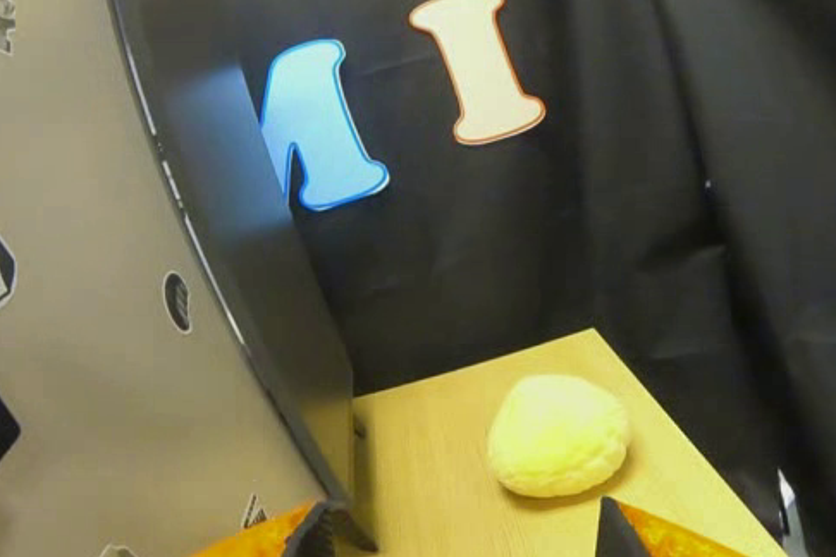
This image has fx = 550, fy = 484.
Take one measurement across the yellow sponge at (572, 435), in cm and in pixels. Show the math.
Real span: about 15.8 cm
Edges: (489, 435), (630, 435)
Span in the image = 630 - 489 = 141 px
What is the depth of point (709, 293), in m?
0.863
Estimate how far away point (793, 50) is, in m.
0.554
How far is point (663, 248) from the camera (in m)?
0.889
